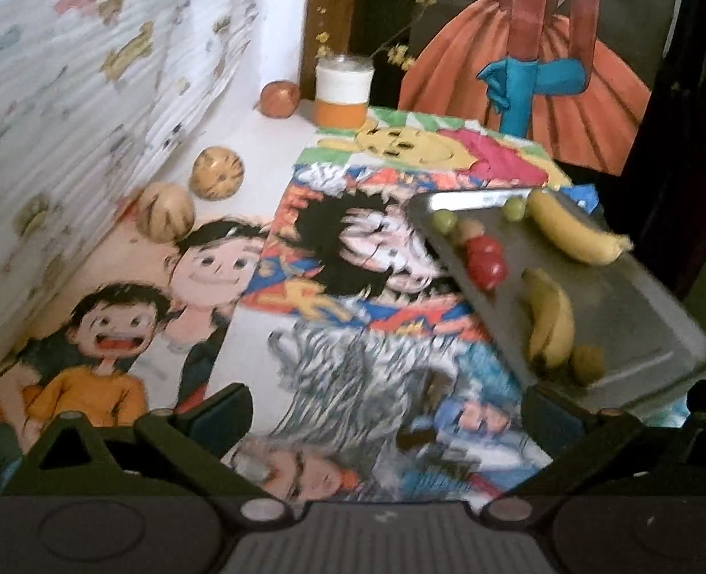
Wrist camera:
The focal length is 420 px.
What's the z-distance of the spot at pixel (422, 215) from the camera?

around 39.6 centimeters

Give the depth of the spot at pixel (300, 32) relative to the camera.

around 59.6 centimeters

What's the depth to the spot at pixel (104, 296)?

around 27.3 centimeters

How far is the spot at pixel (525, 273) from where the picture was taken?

around 31.9 centimeters

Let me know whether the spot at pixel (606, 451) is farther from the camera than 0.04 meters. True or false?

true

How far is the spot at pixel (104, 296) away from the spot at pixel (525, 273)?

around 32.4 centimeters

